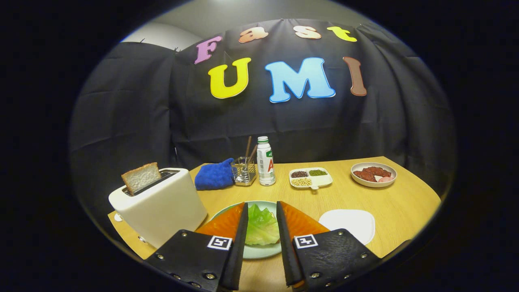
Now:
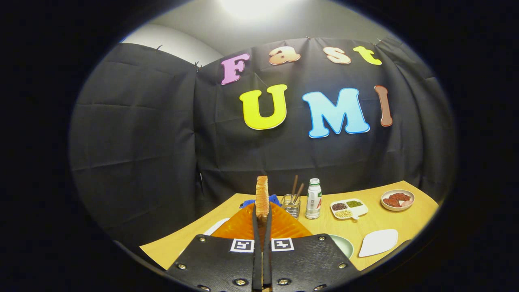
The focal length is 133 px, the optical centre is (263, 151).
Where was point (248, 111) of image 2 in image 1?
[214, 83]
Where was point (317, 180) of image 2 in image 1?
[265, 137]
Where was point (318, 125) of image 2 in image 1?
[279, 90]
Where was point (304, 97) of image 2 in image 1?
[266, 67]
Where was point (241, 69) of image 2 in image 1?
[212, 49]
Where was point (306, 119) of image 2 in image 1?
[268, 86]
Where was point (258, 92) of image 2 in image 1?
[225, 66]
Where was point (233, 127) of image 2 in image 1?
[201, 99]
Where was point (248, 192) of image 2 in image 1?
[214, 162]
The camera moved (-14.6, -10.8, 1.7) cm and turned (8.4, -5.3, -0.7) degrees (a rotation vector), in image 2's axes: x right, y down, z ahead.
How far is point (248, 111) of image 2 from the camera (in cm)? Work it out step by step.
Match in image 1: (214, 83)
Lens distortion: too large to triangulate
Estimated depth ≈ 78.3 cm
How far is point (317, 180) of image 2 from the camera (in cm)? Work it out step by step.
Match in image 1: (265, 137)
Lens distortion: too large to triangulate
Estimated depth ≈ 44.5 cm
